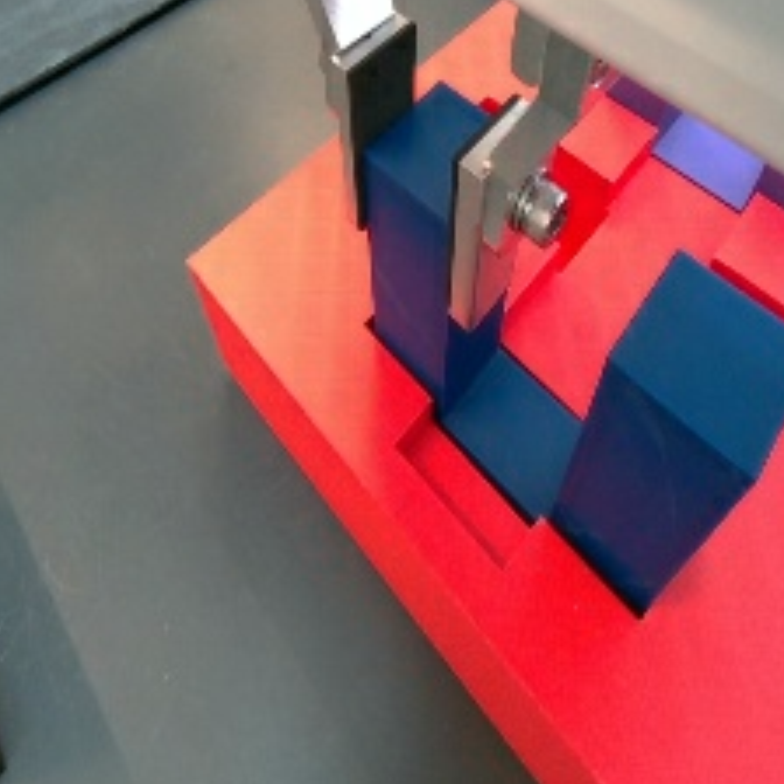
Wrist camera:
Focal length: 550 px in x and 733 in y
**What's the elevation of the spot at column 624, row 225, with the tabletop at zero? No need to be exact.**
approximately 44 millimeters

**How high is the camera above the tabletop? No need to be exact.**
approximately 198 millimeters

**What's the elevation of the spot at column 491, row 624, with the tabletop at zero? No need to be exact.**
approximately 54 millimeters

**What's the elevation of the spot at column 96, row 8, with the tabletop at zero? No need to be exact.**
approximately 16 millimeters

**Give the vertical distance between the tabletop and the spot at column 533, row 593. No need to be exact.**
approximately 54 millimeters

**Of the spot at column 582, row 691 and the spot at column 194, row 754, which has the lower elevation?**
the spot at column 194, row 754

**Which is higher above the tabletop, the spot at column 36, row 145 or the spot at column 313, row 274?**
the spot at column 313, row 274

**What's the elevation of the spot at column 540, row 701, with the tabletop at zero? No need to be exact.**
approximately 54 millimeters

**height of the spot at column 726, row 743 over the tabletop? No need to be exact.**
approximately 55 millimeters

